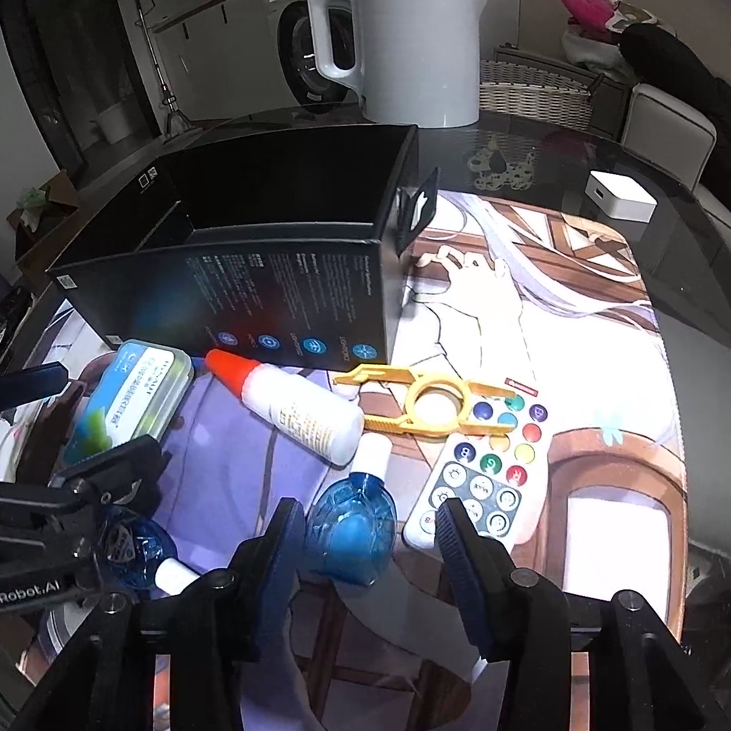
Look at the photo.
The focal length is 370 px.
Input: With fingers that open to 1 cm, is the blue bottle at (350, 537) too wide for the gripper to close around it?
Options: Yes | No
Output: Yes
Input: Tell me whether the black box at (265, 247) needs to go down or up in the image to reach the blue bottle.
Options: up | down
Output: down
